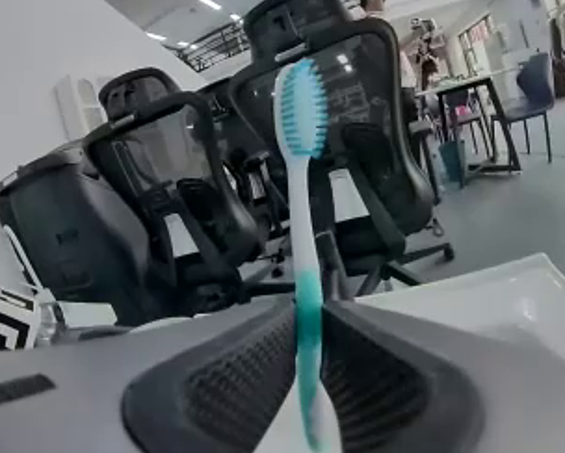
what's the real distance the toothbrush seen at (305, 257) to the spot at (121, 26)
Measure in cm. About 410.0 centimetres.
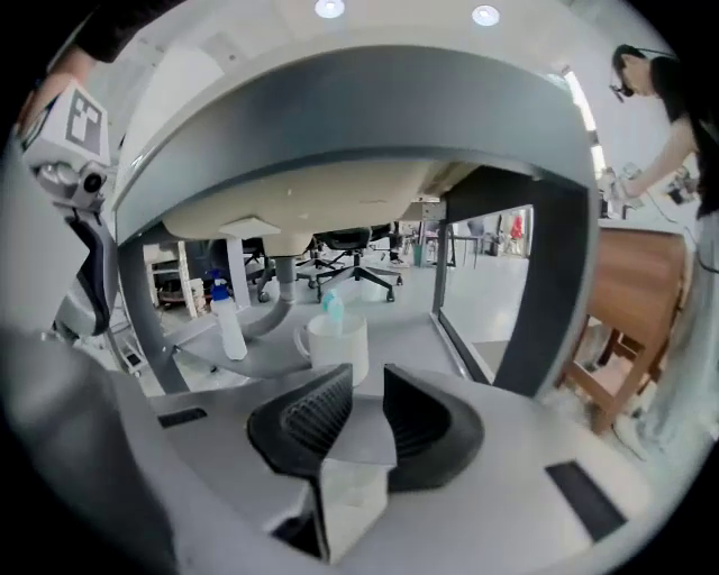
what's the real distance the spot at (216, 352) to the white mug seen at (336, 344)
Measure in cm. About 30.5 centimetres.
